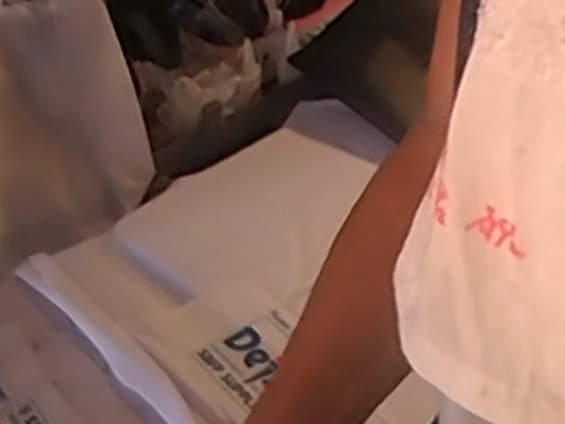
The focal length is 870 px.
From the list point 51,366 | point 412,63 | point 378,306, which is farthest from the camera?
point 412,63

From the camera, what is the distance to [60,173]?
97.2 cm

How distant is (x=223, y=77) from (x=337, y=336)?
0.681 metres

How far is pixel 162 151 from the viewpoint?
106.7cm

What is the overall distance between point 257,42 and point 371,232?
2.288 ft

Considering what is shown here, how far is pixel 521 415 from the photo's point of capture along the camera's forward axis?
1.035 ft

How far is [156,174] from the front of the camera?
1.051 meters

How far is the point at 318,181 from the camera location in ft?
3.339

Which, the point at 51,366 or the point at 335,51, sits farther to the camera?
the point at 335,51

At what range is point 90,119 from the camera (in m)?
1.003

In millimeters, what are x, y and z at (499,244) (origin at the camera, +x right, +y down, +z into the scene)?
(69, 11, 294)

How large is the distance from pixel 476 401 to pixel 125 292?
59.0 centimetres

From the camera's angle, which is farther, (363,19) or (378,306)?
(363,19)

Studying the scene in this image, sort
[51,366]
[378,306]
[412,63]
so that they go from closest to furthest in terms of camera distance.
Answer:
[378,306] → [51,366] → [412,63]

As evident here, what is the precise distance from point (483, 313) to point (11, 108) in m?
0.728

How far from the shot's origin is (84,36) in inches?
39.35

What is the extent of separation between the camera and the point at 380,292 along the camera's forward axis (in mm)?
492

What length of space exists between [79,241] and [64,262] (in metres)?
0.054

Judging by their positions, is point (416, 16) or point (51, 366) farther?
point (416, 16)

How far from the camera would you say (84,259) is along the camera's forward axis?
928 millimetres

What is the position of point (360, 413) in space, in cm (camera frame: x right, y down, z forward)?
(4.3, 11.4, 49.4)

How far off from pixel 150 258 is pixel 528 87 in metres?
0.709

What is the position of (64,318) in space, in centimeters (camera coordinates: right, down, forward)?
(-22.3, 10.9, 86.8)
